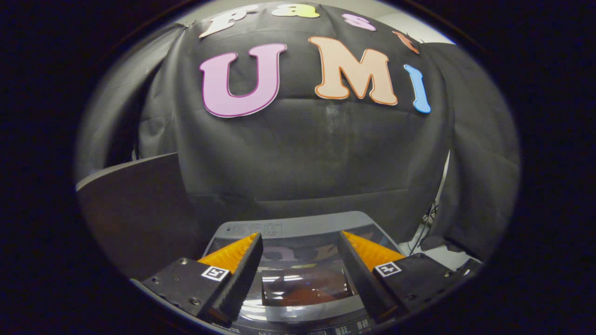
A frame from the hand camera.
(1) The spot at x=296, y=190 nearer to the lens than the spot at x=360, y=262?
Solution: Nope
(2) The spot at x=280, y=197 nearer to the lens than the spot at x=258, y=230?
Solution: Nope
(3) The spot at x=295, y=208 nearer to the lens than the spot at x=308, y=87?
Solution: Nope
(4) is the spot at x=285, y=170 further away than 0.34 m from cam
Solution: Yep
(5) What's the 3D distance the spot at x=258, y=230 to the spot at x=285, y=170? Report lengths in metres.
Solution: Approximately 0.234 m
